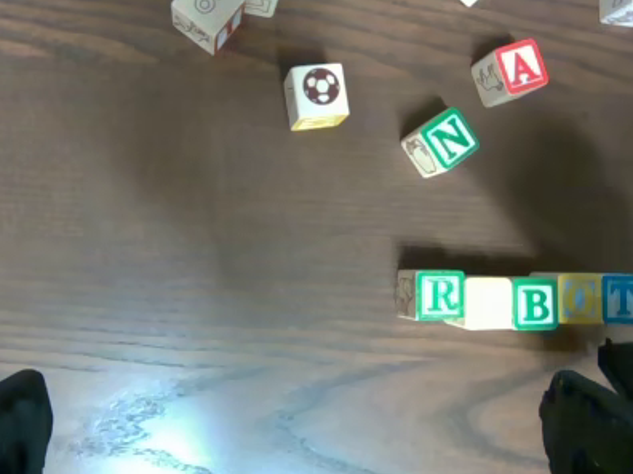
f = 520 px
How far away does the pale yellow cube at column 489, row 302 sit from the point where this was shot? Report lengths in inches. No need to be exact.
Close to 12 inches.

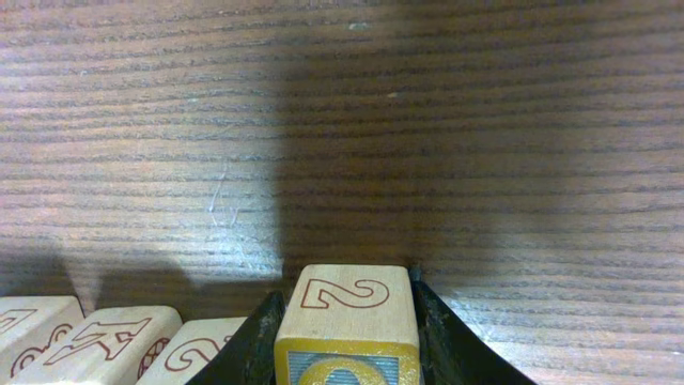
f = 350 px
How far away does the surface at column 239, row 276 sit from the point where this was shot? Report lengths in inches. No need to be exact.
Close to 4 inches.

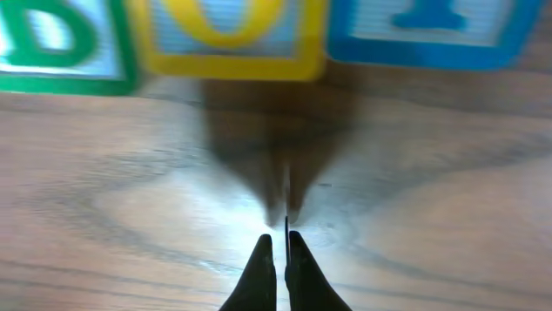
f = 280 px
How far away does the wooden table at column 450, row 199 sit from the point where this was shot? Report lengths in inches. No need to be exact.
Close to 4 inches.

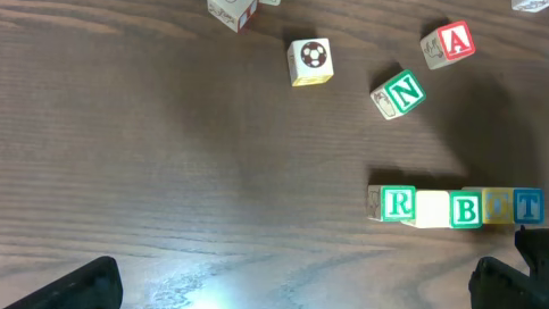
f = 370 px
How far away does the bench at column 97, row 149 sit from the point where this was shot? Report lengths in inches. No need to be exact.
Close to 12 inches.

